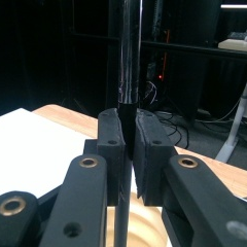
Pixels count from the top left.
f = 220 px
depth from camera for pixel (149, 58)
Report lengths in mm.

1912 mm

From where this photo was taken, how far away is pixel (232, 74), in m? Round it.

1.72 m

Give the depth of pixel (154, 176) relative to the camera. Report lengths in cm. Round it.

8 cm

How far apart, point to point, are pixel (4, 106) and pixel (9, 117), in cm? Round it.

82 cm

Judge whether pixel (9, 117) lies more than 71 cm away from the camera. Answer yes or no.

no

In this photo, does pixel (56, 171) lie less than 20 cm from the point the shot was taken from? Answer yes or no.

no

